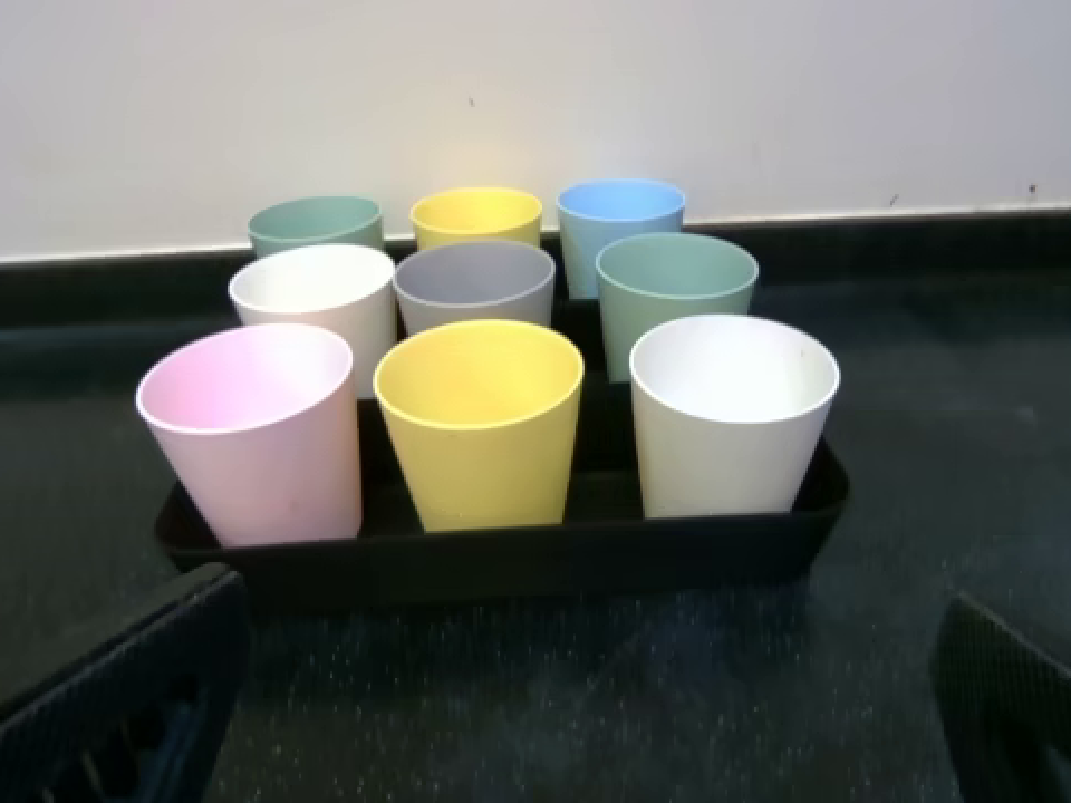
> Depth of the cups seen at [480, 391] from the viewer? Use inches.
12.1 in
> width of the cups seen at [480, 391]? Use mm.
67 mm
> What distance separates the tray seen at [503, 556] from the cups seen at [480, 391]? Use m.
0.074 m
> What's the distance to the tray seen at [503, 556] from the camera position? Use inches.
10.5 in
